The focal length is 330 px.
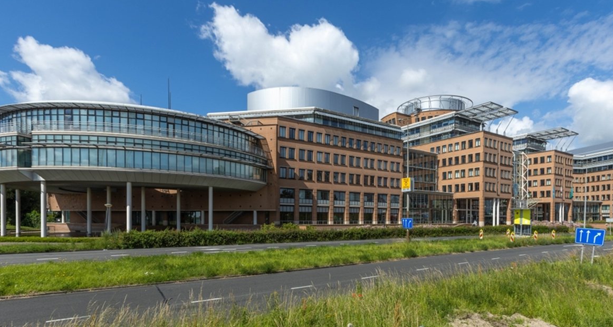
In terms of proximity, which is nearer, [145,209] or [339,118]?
[145,209]

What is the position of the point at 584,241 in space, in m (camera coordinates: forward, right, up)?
(13.79, 12.13, -3.40)

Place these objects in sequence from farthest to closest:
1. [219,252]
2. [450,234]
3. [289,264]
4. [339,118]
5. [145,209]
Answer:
[339,118] → [145,209] → [450,234] → [219,252] → [289,264]

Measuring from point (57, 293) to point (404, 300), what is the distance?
446 inches

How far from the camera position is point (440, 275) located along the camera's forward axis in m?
11.1

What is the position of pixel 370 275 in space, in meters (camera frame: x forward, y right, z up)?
(14.44, 2.83, -4.96)

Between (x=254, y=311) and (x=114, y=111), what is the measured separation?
4321 cm

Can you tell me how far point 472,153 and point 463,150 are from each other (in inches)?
87.5

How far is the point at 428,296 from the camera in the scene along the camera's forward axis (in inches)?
340

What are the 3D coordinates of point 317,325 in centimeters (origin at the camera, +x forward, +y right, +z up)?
(626, 22, -310)

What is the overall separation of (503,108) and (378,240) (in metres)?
51.6

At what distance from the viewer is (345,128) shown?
63.1m

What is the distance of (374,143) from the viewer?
6435 cm

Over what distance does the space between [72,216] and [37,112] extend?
22800mm

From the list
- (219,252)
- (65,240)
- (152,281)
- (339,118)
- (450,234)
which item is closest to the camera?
(152,281)

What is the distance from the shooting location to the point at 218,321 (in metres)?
6.20

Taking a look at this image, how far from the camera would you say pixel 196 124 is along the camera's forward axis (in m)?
46.6

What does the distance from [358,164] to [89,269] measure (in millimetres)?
51010

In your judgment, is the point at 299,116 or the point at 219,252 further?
the point at 299,116

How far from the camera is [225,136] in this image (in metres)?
48.9

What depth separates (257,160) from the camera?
5112 centimetres

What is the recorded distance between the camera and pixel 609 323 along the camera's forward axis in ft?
24.2

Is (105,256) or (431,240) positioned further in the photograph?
(431,240)
